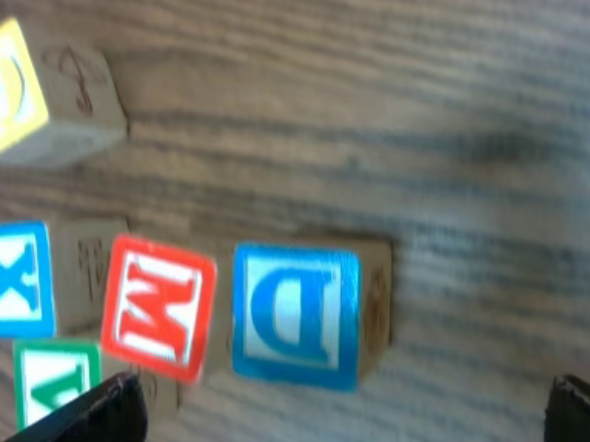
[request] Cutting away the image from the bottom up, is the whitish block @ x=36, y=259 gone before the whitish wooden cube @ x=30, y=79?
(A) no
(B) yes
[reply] (B) yes
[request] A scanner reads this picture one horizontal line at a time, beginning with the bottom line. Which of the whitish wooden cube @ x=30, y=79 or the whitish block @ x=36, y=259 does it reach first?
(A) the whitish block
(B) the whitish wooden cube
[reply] (A) the whitish block
